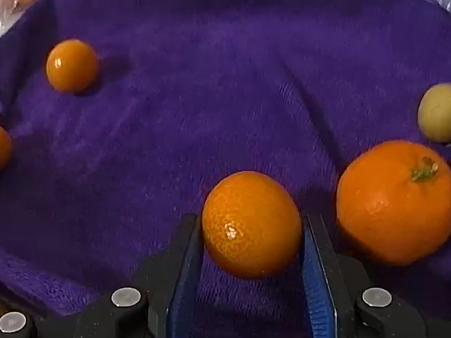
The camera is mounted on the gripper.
Q: Do you know how wide the middle-sized shiny orange is, in centimetres?
A: 3.0 cm
Q: Which is further off, the green stem or the soft purple towel?
A: the soft purple towel
